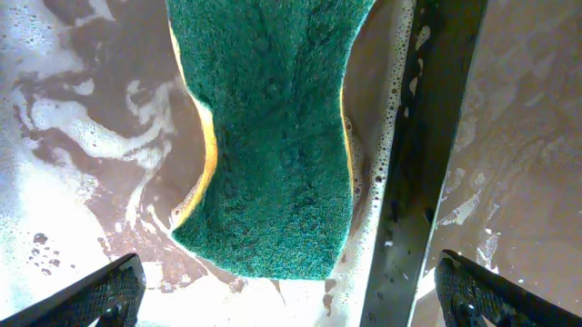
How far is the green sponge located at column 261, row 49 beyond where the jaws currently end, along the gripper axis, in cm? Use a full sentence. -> Along where the gripper points, the separation between its tips and the green sponge located at column 261, row 49 is 2.5 centimeters.
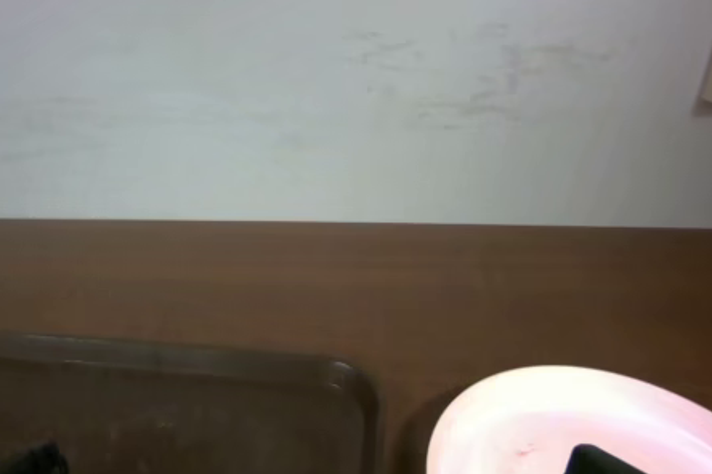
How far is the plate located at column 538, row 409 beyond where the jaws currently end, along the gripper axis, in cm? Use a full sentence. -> Along where the gripper points, the separation between its tips and the plate located at column 538, row 409 is 19.0 centimeters.
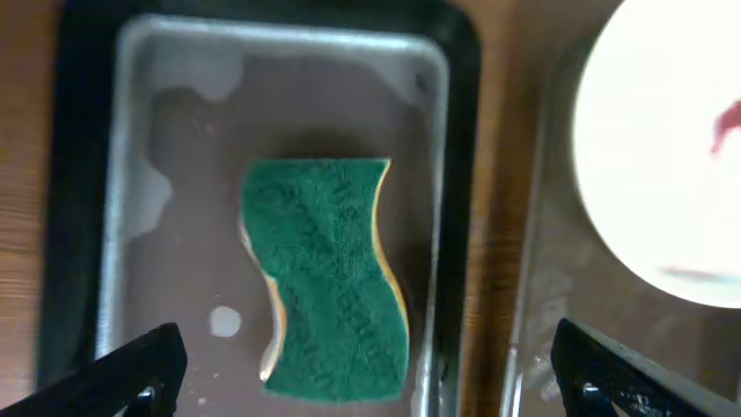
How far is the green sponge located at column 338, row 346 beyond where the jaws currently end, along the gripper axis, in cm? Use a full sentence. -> Along where the gripper points, the separation between its tips and the green sponge located at column 338, row 346 is 6.1 centimeters.
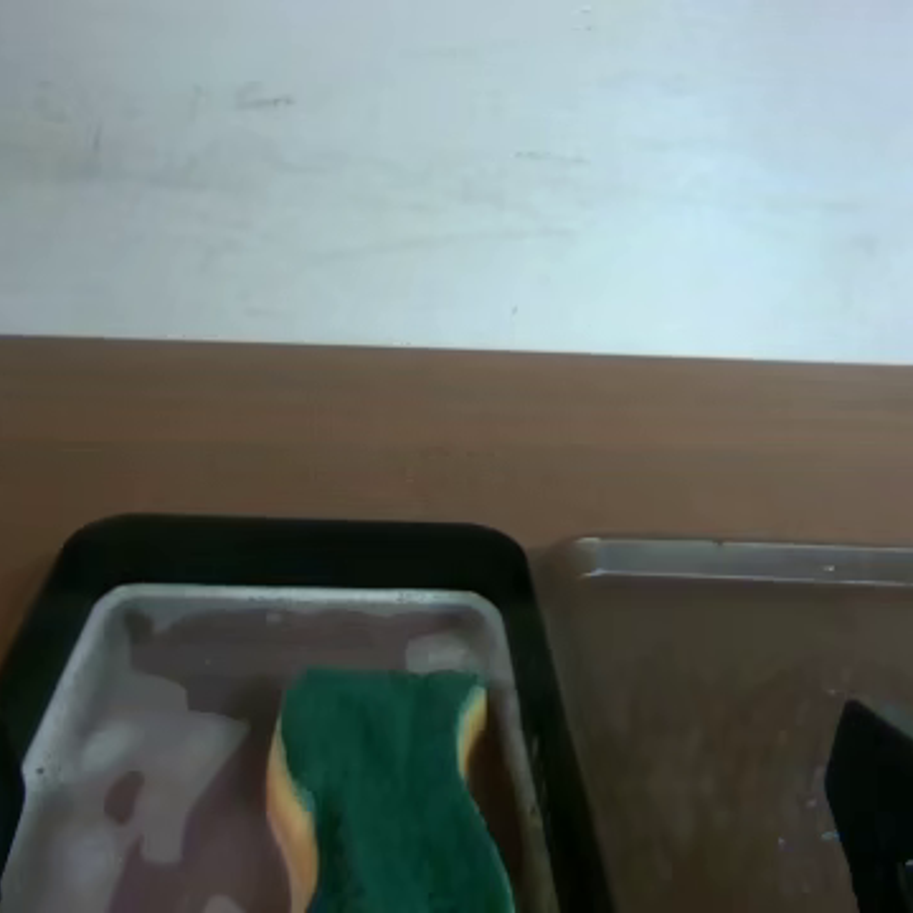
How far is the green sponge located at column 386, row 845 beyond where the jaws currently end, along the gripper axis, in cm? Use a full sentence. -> Along where the gripper points, the separation between its tips and the green sponge located at column 386, row 845 is 8.8 centimeters.
